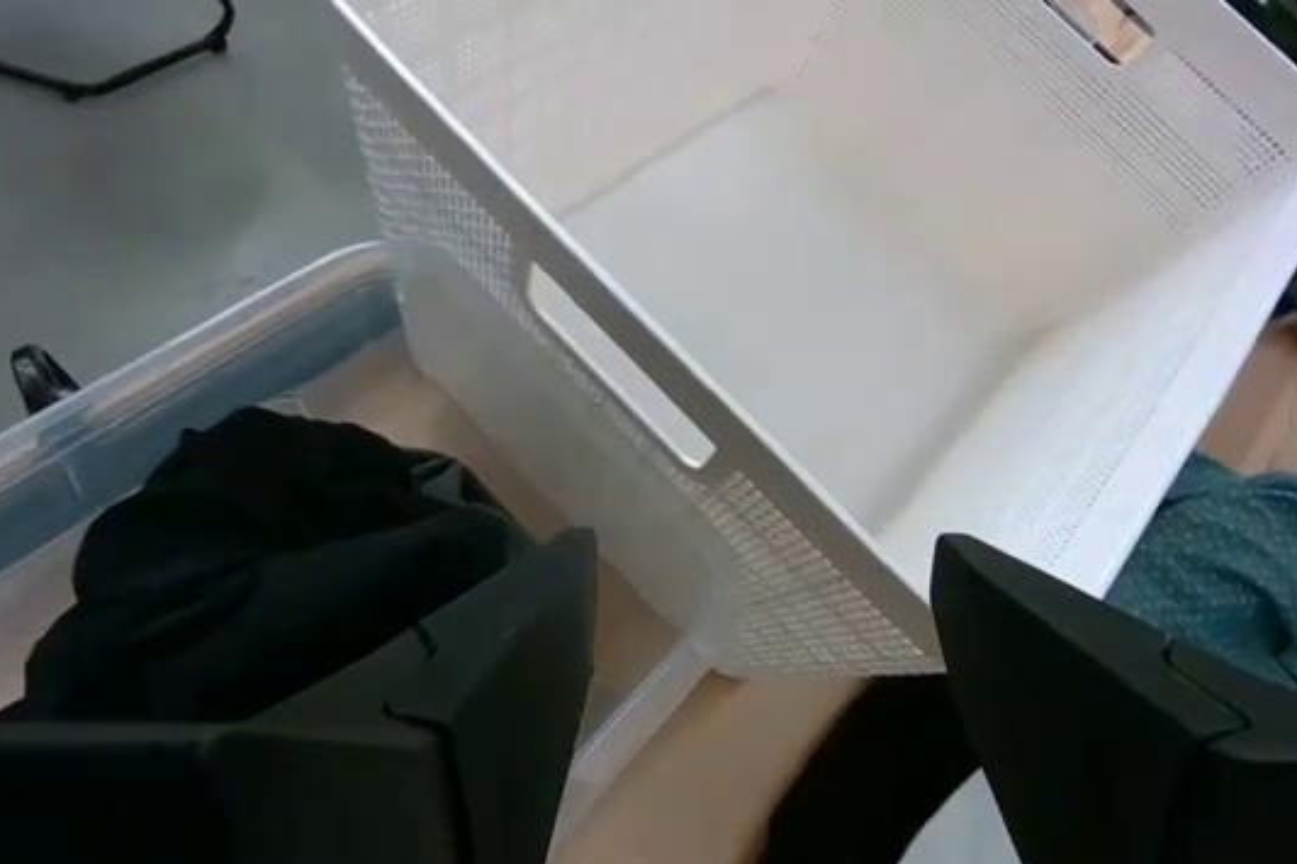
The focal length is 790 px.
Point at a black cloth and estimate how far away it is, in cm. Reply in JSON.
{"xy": [894, 758], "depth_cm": 38.5}
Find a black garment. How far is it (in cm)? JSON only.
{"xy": [298, 534], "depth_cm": 23.7}
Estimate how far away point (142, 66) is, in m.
1.377
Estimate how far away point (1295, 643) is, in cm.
45.2
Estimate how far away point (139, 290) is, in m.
1.223
